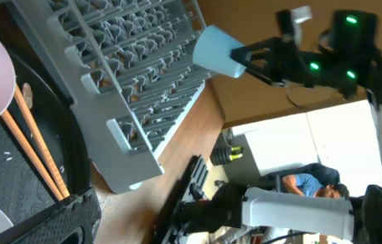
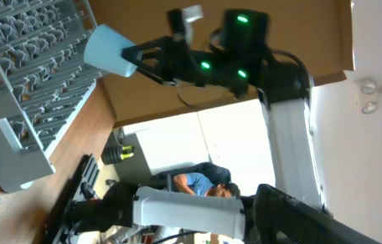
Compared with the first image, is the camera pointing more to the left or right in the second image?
right
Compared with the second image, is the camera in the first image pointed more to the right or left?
left
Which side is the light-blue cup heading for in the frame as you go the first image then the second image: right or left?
left
